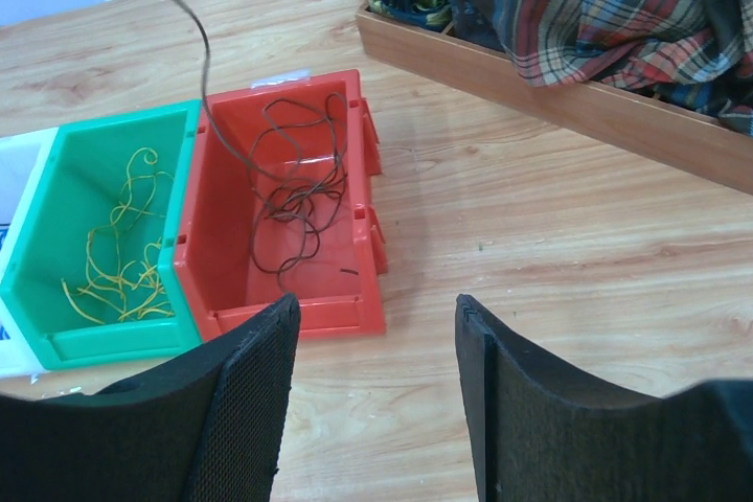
If the green bin at (36,252) were pushed a little toward the right edge of the frame, would it get farther from the centre?
Answer:
No.
If the image were rotated a full 360 degrees, which side would the green bin at (36,252) be on, right or left?
Answer:
Left.
